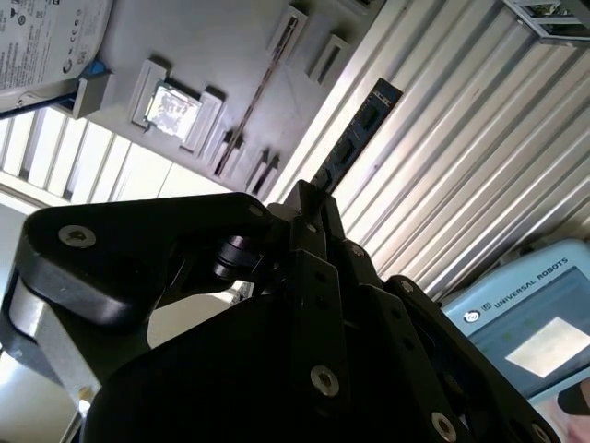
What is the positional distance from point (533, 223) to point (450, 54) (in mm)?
195

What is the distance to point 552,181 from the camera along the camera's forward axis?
34.3cm

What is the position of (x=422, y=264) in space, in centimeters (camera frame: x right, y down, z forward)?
(13.7, 4.6, 38.9)

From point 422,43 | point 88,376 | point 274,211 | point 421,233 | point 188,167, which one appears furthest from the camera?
point 421,233

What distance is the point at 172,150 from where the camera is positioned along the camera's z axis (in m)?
0.317

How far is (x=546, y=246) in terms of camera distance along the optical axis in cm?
34.6

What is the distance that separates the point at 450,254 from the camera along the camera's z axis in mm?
383

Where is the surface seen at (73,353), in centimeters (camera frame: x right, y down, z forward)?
(-3.9, 2.3, 6.4)

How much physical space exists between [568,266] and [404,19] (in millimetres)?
276

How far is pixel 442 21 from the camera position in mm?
276

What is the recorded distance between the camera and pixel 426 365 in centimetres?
7.8

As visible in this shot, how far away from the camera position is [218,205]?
10.4cm

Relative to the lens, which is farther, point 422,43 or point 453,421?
point 422,43

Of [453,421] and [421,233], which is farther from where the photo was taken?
[421,233]

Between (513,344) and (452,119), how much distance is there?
0.265m

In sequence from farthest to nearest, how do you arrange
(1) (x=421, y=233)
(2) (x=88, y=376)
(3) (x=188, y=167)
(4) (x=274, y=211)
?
(1) (x=421, y=233) > (3) (x=188, y=167) > (4) (x=274, y=211) > (2) (x=88, y=376)

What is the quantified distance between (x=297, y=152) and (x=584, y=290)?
0.321 m

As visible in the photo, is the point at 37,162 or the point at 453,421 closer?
the point at 453,421

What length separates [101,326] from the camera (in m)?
0.067

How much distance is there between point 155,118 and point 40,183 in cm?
14.2

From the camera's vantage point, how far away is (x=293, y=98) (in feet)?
0.982

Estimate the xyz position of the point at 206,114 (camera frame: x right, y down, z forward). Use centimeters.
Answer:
(-7.1, -8.6, 29.5)

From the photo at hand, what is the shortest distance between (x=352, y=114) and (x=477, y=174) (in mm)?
133
